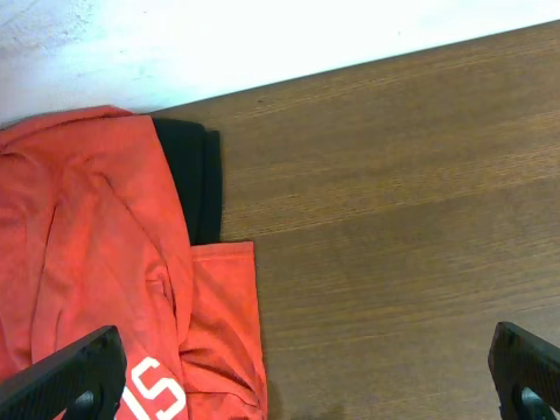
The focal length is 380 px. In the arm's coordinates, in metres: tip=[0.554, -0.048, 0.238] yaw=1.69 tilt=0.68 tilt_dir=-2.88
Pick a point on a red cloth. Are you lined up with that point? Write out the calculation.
Red cloth: pixel (67, 258)
Where the gripper would land if it went straight down: (341, 310)
Gap right in the picture: about -0.242 m
Gap up in the picture: about 0.043 m
Picture right, in the arm's axes = (cos(yaw), sin(yaw)) = (cos(1.69), sin(1.69)) = (-0.119, 0.993)
Picture up, in the arm's axes = (-sin(yaw), cos(yaw)) = (-0.993, -0.119)
Move = gap right * picture right + gap up * picture up = -0.242 * (-0.119, 0.993) + 0.043 * (-0.993, -0.119) = (-0.014, -0.245) m
New position = tip + move = (0.554, -0.048) + (-0.014, -0.245) = (0.540, -0.293) m
Distance to move = sqrt((-0.014)^2 + (-0.245)^2) = 0.245 m
Lined up (within 0.02 m)? 0.245 >= 0.02, so no
